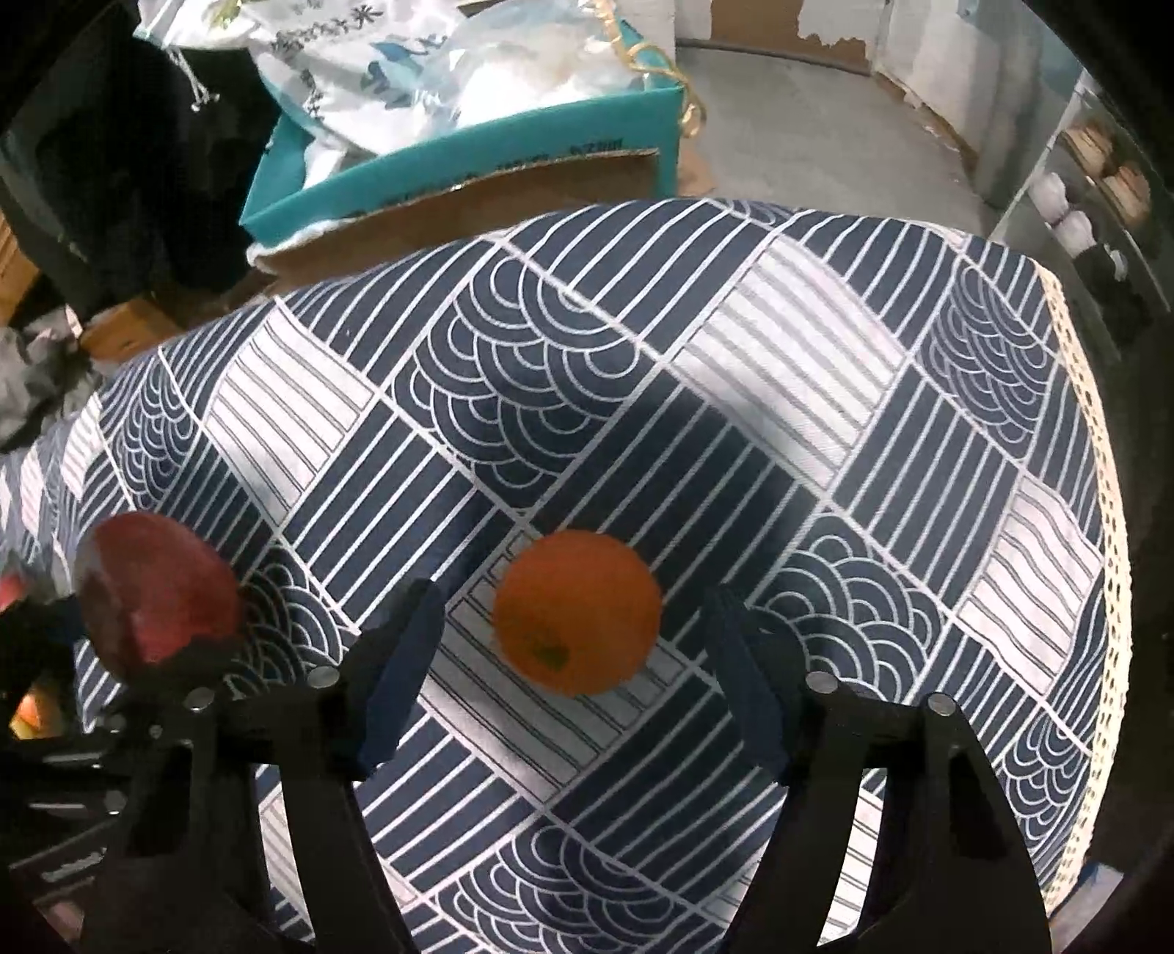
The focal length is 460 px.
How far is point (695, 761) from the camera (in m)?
0.123
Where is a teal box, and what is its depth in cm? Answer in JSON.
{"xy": [642, 117], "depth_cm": 24.2}
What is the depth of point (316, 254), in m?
0.298
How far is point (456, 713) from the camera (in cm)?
13.8
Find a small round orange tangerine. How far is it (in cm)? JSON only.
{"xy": [577, 607], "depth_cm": 10.5}
